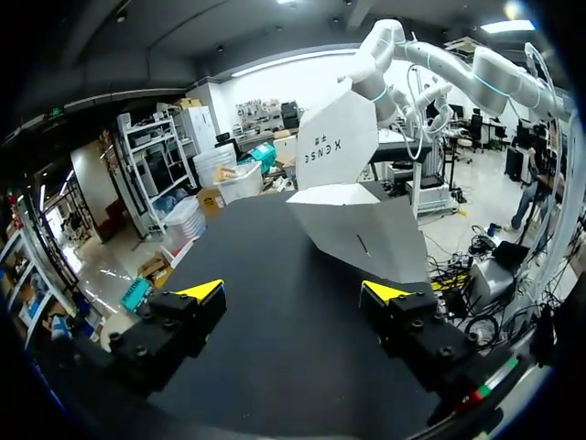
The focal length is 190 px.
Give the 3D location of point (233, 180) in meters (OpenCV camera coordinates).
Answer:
(-0.428, -0.249, 1.305)

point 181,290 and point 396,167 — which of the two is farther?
point 396,167

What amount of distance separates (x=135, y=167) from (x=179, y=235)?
1500 millimetres

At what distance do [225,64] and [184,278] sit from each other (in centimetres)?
537.2

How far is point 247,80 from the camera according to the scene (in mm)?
4184

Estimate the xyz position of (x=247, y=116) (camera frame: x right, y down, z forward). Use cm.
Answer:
(-128.5, -270.1, 471.1)

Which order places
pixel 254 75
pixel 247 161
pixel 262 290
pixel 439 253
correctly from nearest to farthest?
1. pixel 262 290
2. pixel 439 253
3. pixel 247 161
4. pixel 254 75

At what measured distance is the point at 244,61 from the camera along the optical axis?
3610mm

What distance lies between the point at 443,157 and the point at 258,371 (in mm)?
2220

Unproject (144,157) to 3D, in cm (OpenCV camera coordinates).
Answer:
(-242.3, -93.7, 231.7)

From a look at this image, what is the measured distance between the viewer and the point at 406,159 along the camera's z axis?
3.986 ft

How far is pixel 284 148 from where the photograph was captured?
3720 mm

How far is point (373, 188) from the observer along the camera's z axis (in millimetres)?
695

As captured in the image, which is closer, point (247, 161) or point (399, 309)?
point (399, 309)

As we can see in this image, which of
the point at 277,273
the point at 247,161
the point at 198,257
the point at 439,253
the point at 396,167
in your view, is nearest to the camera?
the point at 277,273

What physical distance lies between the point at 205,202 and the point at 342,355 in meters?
2.089

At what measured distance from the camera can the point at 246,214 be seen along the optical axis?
2.384ft

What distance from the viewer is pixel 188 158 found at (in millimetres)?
3504

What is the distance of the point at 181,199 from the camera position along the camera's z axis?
3.048 meters

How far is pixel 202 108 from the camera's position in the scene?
381.3cm

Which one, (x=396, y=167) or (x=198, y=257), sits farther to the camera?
(x=396, y=167)

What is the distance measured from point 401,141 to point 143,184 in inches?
134.98

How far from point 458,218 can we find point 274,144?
343.5 centimetres
